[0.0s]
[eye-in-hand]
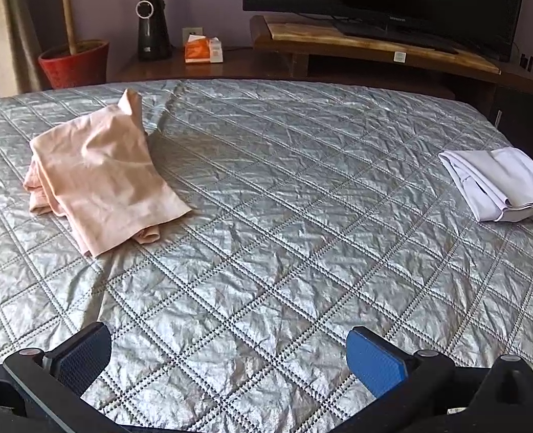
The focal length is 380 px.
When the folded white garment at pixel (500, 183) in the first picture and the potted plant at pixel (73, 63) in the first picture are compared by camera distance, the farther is the potted plant.
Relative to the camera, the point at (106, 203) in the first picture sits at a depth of 375 millimetres.
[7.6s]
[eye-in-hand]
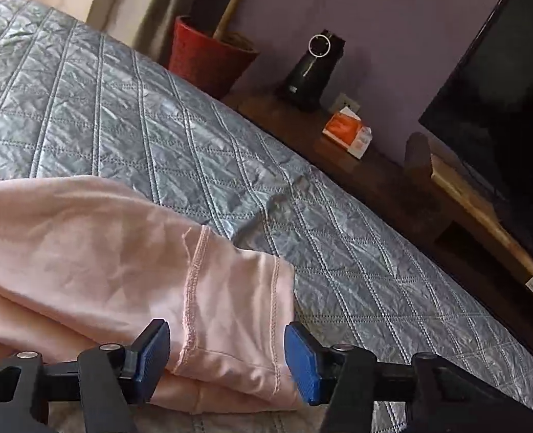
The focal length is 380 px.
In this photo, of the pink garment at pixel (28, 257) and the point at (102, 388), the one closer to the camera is the point at (102, 388).
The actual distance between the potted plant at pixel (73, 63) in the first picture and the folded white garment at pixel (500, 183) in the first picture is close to 1189 millimetres.
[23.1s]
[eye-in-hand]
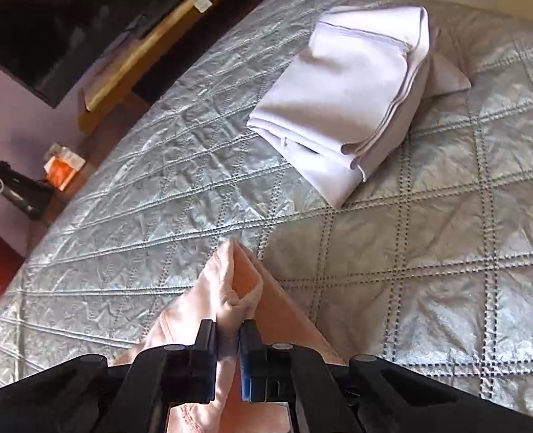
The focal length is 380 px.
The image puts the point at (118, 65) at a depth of 888 millimetres.
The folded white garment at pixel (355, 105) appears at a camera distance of 219 millimetres.
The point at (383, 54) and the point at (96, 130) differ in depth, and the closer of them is the point at (383, 54).
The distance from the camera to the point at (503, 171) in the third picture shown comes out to 174 millimetres.
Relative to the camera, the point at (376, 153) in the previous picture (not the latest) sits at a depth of 1151 millimetres.
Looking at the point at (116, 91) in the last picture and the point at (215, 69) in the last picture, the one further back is the point at (116, 91) in the last picture.
